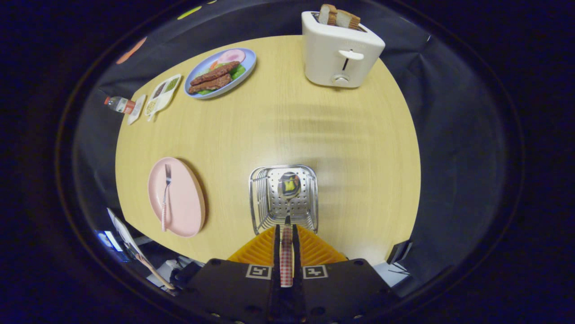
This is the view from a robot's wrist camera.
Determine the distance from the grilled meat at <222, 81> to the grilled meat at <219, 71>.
approx. 4.2 centimeters
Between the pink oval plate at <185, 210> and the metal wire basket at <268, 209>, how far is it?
approx. 21.1 centimeters
